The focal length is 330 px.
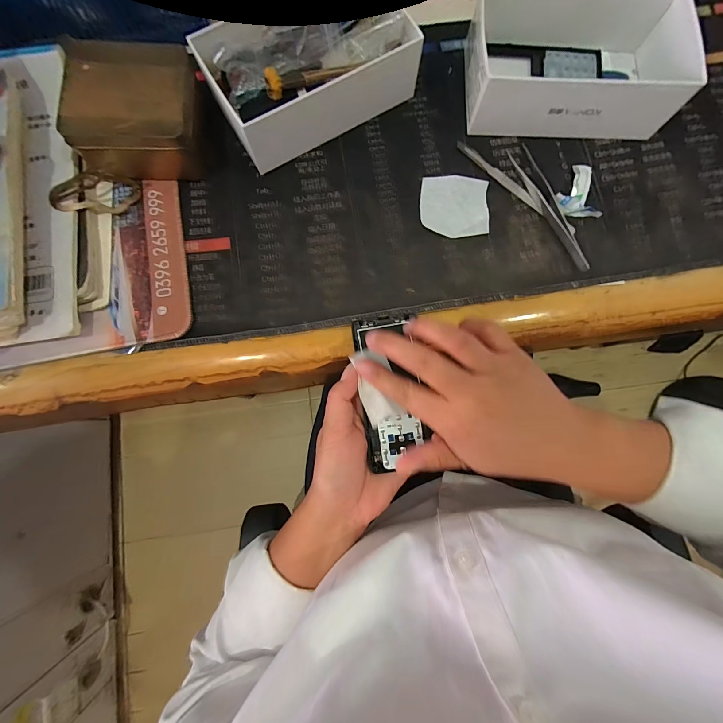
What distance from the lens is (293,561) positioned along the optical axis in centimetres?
26.5

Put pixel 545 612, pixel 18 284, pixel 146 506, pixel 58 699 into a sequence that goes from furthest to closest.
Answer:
1. pixel 146 506
2. pixel 58 699
3. pixel 18 284
4. pixel 545 612

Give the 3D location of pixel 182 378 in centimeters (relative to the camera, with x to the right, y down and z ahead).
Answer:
(-15.3, 1.5, 28.0)

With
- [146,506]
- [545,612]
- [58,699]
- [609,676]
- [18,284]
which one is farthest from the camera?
[146,506]

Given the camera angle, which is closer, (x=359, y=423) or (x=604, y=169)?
(x=359, y=423)

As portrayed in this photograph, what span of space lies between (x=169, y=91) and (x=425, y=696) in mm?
433

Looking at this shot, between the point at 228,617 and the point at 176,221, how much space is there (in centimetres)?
34.9

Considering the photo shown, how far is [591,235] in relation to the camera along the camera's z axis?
0.976 ft

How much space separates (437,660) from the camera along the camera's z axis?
6.95 inches

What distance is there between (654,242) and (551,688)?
1.134 feet

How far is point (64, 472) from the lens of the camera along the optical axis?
0.84 m

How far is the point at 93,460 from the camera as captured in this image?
3.039 ft

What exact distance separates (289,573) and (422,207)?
331 millimetres

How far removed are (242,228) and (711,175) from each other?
43.5cm

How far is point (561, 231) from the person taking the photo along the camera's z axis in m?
0.29

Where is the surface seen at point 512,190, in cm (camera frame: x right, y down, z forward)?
(13.9, -15.7, 30.1)

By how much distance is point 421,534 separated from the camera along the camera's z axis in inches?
9.05

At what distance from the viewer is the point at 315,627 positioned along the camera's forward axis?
0.20m

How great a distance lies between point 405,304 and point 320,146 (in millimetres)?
172

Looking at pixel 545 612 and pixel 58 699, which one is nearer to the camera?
pixel 545 612

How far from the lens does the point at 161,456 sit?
104.0 centimetres

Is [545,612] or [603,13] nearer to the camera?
[545,612]

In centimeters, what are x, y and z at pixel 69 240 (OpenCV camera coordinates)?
(-23.9, -9.9, 26.9)
